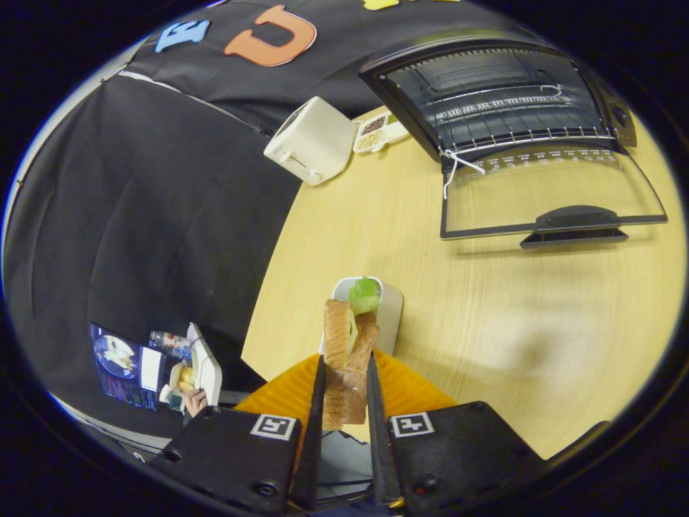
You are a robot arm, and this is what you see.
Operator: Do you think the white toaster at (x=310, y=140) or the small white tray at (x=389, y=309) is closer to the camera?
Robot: the small white tray
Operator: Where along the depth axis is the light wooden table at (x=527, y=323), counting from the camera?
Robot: 6.0 inches
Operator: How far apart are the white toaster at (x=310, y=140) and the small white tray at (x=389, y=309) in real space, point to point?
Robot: 14.4 inches
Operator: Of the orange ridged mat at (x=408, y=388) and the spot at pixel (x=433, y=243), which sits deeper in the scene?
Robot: the spot at pixel (x=433, y=243)
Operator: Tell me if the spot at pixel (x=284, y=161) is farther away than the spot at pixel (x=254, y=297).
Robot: no
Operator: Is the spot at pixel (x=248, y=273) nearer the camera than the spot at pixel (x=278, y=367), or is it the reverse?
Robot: the spot at pixel (x=278, y=367)
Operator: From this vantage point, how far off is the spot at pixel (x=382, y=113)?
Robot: 18.2 inches
